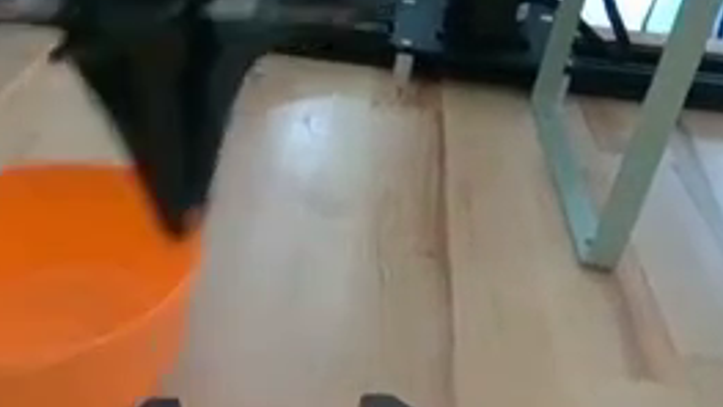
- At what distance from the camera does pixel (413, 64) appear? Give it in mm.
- That's 655 millimetres.
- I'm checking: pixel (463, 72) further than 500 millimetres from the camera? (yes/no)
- yes
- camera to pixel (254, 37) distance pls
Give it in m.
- About 0.310 metres.
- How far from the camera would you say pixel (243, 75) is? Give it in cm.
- 31.4 centimetres, roughly.
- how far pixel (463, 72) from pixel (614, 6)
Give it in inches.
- Around 4.1 inches, point to point.
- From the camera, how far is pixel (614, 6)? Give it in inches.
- About 25.6 inches.
